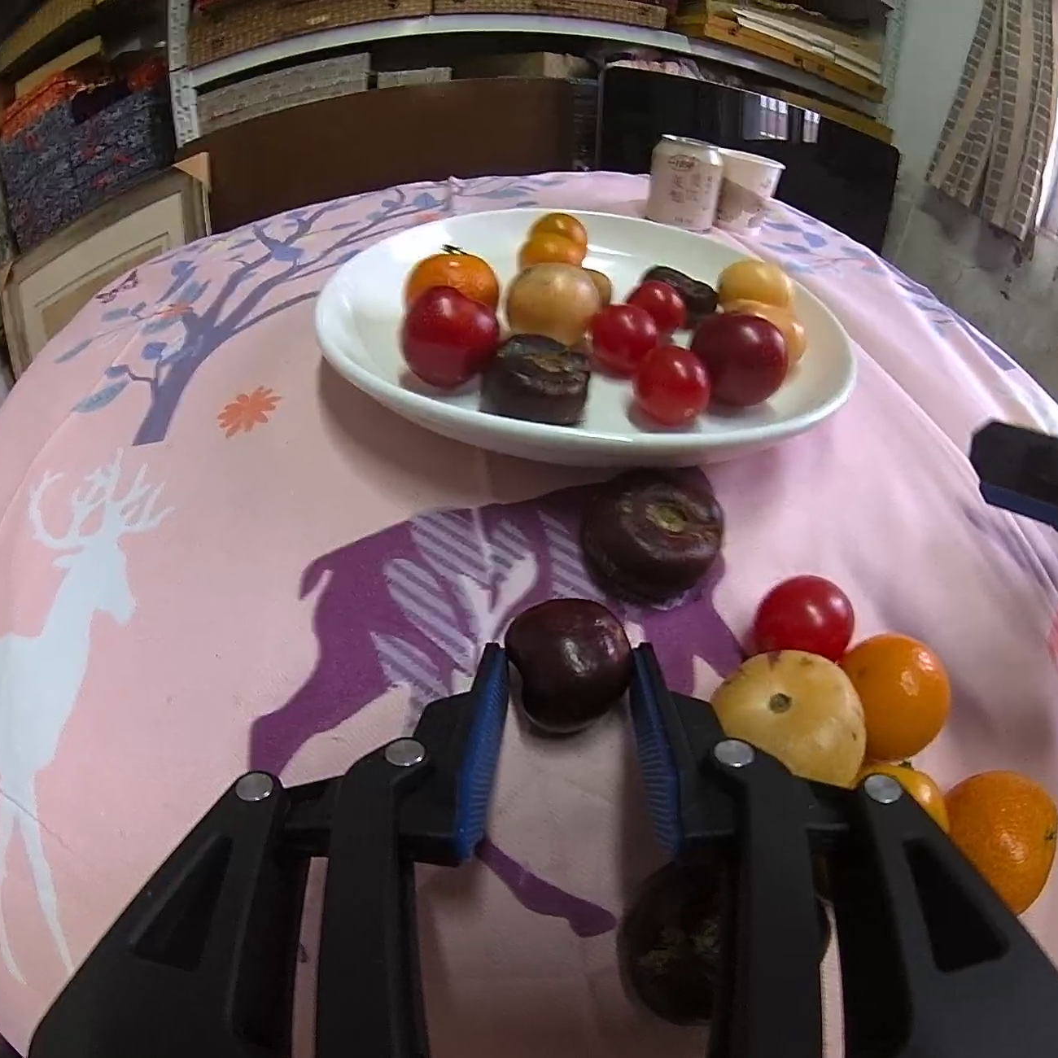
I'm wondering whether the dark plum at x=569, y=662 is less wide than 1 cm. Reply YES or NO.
NO
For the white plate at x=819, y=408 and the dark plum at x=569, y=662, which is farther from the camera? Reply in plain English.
I think the white plate.
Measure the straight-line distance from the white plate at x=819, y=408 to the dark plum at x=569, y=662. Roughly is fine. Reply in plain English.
Straight line: 13 cm.
